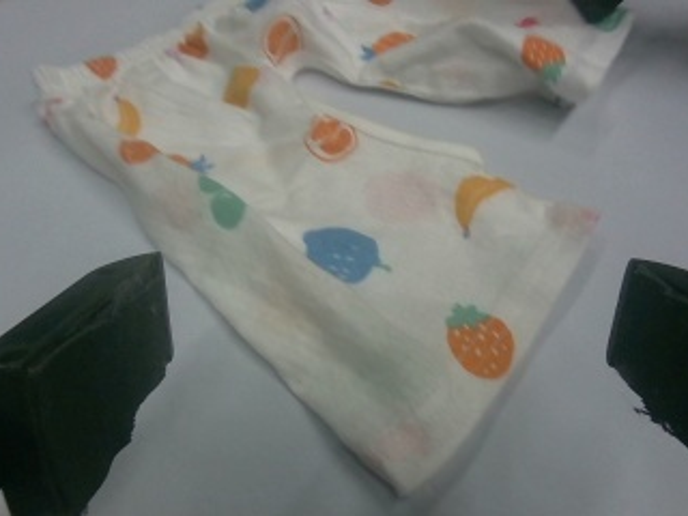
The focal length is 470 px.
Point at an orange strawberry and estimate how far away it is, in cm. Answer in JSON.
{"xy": [480, 342], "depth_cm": 16.3}
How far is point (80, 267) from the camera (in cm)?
18.3
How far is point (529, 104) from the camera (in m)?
0.265
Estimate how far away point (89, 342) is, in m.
0.064
